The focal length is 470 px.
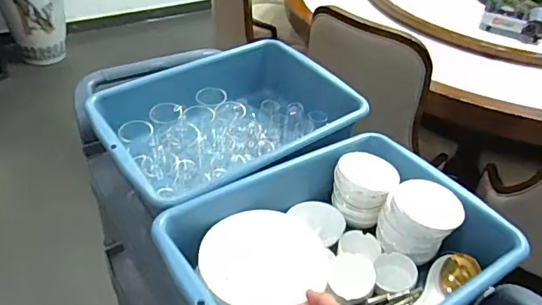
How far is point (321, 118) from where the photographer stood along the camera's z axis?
1.03 m

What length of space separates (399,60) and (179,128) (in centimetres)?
68.6

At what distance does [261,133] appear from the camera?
1.06 meters

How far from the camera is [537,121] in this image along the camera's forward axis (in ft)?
5.41

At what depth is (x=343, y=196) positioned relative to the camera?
88.7 centimetres

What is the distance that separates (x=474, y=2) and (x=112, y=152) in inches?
80.70

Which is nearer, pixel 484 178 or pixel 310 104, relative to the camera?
pixel 310 104

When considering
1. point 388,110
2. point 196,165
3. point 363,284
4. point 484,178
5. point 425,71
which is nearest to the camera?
point 363,284

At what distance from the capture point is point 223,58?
110.6 cm

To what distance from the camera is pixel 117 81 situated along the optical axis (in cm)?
105.4

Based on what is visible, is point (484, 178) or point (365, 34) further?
point (484, 178)

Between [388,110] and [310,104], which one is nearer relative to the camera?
[310,104]

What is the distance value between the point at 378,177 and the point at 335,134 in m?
0.12

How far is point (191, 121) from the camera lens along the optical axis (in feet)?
3.50

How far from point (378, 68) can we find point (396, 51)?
7.9 centimetres

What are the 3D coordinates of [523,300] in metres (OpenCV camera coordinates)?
(0.388, 0.228, 0.717)

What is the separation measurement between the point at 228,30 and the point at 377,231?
4.674 ft

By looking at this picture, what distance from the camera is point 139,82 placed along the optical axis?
1.02 m

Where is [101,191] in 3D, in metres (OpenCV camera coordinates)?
(-0.355, 0.081, 0.973)

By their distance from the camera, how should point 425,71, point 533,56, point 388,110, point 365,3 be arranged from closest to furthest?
point 425,71
point 388,110
point 533,56
point 365,3

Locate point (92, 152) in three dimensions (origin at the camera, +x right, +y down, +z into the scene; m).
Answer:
(-0.387, -0.001, 1.009)

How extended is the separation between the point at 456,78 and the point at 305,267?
140.5 cm

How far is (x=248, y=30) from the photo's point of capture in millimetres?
1837
